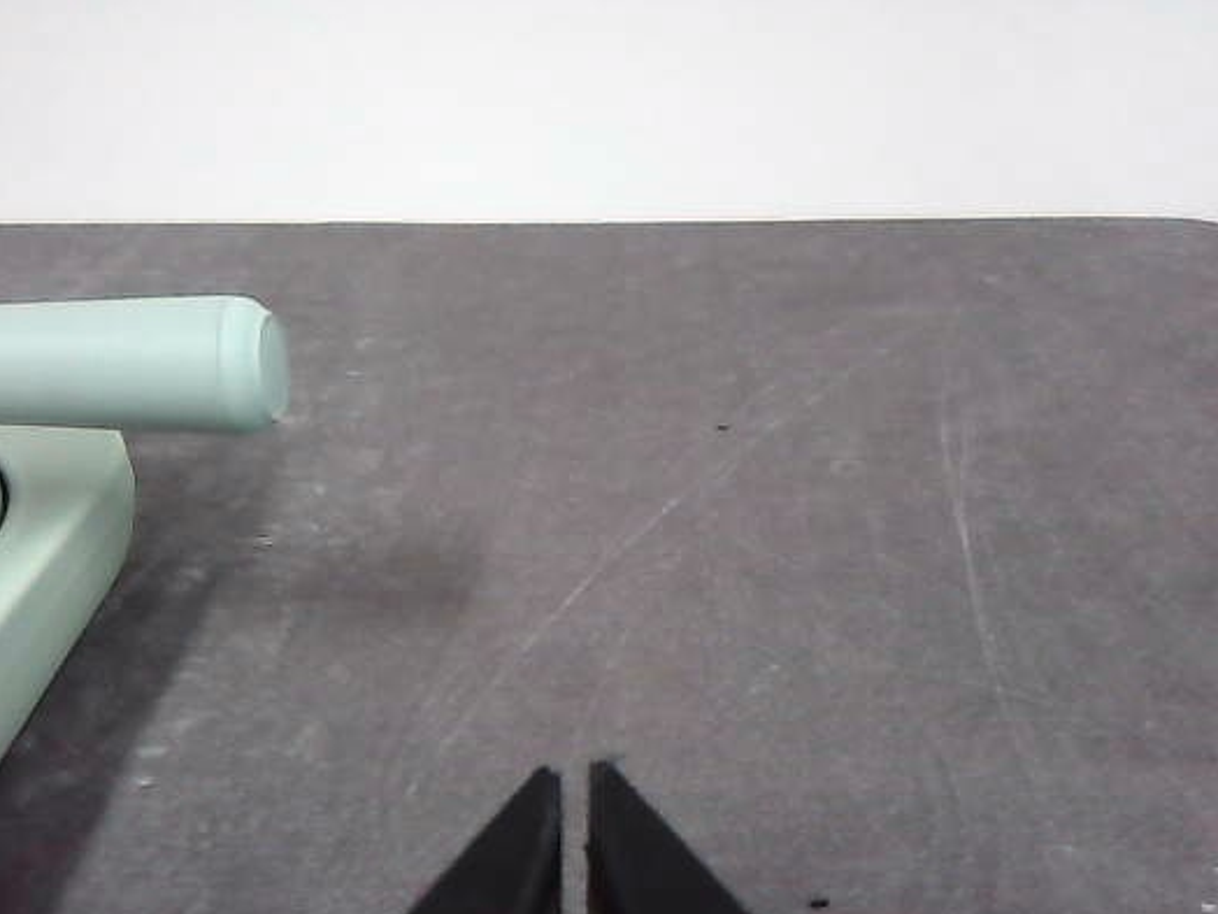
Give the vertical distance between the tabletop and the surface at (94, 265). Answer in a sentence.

Measured up from the tabletop, the surface at (94, 265) is at 0.000 m.

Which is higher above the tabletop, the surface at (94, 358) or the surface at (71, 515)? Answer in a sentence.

The one that's higher is the surface at (94, 358).

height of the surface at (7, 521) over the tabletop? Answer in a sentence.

The surface at (7, 521) is 0.055 m above the tabletop.

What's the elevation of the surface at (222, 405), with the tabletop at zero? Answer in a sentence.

Measured up from the tabletop, the surface at (222, 405) is at 0.105 m.

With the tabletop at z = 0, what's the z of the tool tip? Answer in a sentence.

To bring its tips level with the tabletop, the hand must descend 0.117 m.

